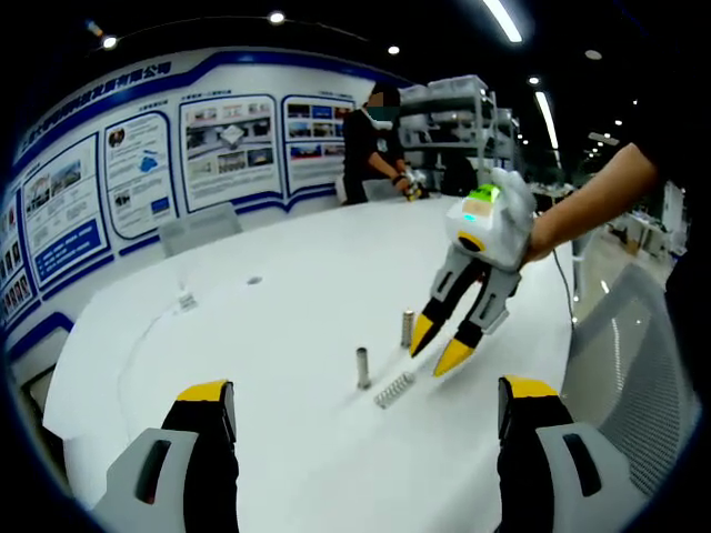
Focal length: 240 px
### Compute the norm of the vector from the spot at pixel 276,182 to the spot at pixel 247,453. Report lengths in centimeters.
about 232.4 centimeters

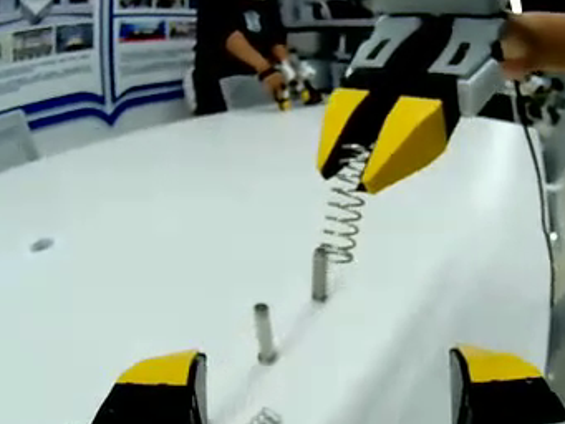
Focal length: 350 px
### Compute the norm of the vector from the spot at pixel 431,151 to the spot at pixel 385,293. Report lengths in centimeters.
about 23.9 centimeters

